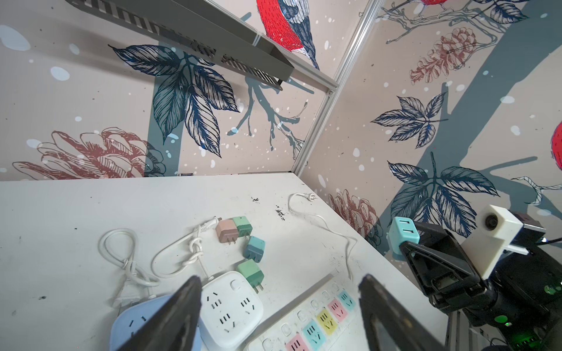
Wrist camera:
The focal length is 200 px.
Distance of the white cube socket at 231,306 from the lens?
32.2 cm
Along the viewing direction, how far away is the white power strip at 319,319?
36.8 cm
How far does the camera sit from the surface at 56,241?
32.4 cm
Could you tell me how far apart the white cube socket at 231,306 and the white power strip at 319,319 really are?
16.7 cm
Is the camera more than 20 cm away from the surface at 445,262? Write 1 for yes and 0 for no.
1
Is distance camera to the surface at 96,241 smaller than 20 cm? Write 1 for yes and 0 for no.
0
